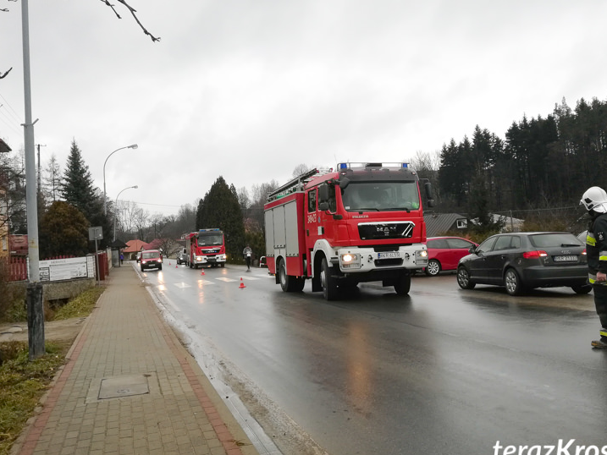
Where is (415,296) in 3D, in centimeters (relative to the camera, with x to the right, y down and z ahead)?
(285, 176, 1379)

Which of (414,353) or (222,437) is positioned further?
(414,353)

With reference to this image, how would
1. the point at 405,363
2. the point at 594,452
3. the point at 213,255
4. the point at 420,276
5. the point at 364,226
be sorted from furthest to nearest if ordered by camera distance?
the point at 213,255, the point at 420,276, the point at 364,226, the point at 405,363, the point at 594,452

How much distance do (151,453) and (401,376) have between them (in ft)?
9.67

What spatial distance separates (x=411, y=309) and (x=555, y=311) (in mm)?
2843

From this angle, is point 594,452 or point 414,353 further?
point 414,353

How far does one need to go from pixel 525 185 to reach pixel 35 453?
79.7m

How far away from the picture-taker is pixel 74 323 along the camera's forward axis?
41.0ft

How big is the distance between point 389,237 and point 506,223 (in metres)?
30.8

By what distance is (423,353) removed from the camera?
278 inches

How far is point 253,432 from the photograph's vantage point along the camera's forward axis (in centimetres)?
461

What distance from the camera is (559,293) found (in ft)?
41.0

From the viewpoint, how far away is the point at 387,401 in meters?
5.14

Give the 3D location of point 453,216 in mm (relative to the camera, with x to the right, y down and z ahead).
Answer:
(18246, -1386, 65866)

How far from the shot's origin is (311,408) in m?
5.13

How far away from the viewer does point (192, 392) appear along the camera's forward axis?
18.4ft

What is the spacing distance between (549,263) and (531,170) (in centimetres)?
6912

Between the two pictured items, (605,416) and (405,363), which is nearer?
(605,416)

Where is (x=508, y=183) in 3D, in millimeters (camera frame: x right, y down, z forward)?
(29423, -6253, 77494)

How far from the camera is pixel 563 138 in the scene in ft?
235

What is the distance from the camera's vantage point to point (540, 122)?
3003 inches

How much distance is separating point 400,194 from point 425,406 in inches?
350

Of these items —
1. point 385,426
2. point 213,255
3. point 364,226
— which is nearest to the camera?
point 385,426
